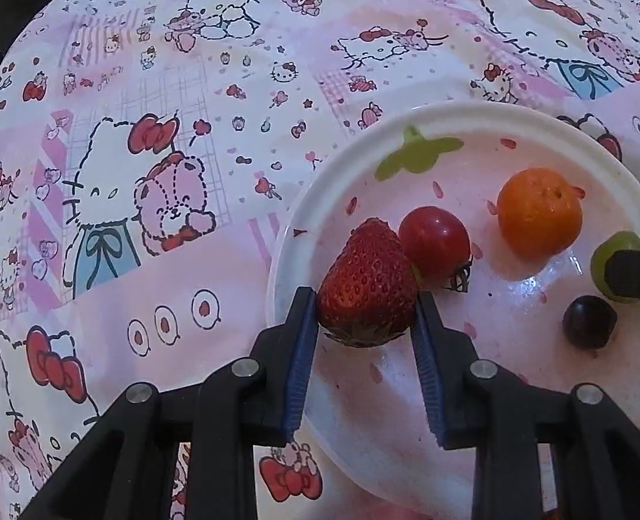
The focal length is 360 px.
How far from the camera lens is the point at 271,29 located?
0.768 feet

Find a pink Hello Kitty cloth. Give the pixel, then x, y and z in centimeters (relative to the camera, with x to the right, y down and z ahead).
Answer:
(156, 161), at (-9.7, -5.4, 19.0)

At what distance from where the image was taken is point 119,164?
0.654 feet

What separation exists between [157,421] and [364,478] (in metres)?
0.080

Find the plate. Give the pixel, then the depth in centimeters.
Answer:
(477, 122), 16.6 centimeters

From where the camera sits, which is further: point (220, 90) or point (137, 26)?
point (137, 26)

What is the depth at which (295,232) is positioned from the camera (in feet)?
0.508

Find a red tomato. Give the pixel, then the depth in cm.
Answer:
[434, 242], 14.4 cm

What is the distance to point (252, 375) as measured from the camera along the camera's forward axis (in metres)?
0.080

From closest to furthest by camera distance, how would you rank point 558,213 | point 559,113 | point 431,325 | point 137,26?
point 431,325 → point 558,213 → point 559,113 → point 137,26

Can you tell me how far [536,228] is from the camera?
0.133m

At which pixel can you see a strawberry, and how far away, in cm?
(369, 281), 10.8 cm

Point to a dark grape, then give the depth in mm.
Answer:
(588,320), 124 mm

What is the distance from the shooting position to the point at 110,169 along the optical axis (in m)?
0.199

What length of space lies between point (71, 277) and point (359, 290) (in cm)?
16.6

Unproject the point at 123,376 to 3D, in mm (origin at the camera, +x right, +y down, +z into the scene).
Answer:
(-100, 62, 157)

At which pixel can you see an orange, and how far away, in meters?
[538,211], 0.132 meters

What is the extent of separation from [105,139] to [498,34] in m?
0.289

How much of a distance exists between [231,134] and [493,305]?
0.166 m

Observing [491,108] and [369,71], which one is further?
[369,71]

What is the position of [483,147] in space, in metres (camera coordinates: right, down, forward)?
(0.086, -0.059, 0.169)

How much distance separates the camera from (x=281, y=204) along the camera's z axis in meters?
0.167

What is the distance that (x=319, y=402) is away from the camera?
0.130 meters
